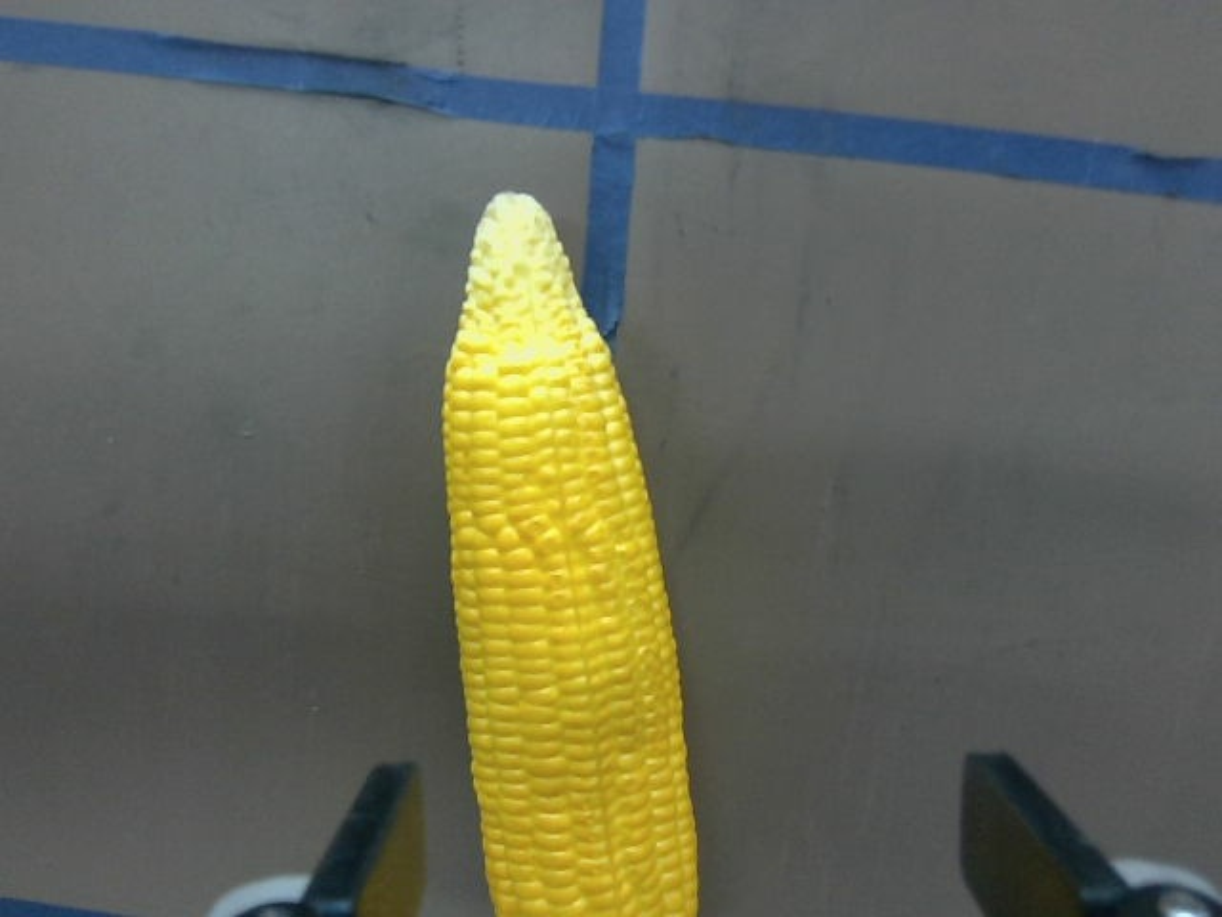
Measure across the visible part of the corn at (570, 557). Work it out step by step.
Real size ≈ 4.6 cm
Endpoints: (453, 570), (656, 548)
Apparent size = √((656 - 453)² + (570 - 548)²) = 204 px
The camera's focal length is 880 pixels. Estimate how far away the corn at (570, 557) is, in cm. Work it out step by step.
Distance from the camera = focal length × real size / apparent size = 880 × 4.6 / 204 = 19.8 cm
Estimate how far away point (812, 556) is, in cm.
22.6
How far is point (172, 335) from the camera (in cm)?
22.4
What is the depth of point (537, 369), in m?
0.19
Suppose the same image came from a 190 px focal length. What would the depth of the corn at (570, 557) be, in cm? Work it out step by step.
Distance from the camera = focal length × real size / apparent size = 190 × 4.6 / 204 = 4.3 cm
